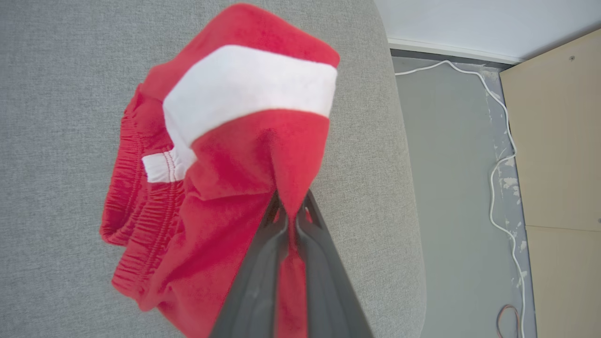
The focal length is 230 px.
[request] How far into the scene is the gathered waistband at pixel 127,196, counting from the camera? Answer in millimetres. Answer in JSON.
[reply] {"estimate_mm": 143}
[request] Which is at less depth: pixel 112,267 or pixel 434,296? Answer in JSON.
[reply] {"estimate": "pixel 112,267"}
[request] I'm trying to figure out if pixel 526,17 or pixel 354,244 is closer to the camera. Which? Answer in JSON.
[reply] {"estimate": "pixel 354,244"}
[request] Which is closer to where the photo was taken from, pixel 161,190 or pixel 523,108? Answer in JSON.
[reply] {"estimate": "pixel 161,190"}
